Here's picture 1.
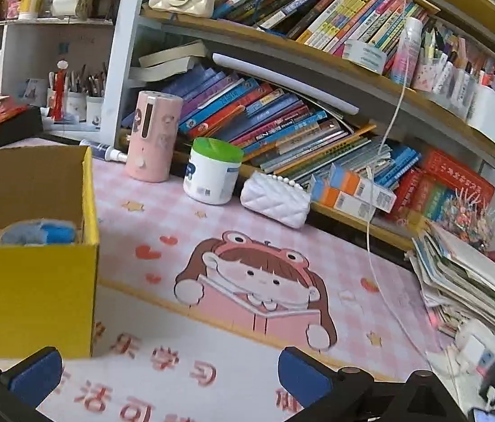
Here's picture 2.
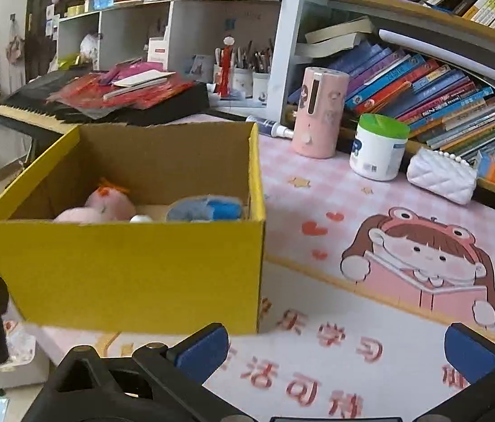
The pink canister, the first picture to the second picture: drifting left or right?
right

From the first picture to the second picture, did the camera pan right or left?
left

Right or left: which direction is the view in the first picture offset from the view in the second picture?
right

